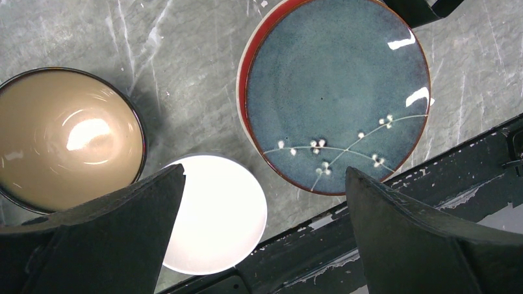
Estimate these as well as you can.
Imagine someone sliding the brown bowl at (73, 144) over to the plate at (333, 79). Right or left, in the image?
Right
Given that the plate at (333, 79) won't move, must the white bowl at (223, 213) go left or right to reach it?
Right
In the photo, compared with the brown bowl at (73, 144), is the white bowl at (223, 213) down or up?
Down
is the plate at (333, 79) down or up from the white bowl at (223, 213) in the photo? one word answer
Up
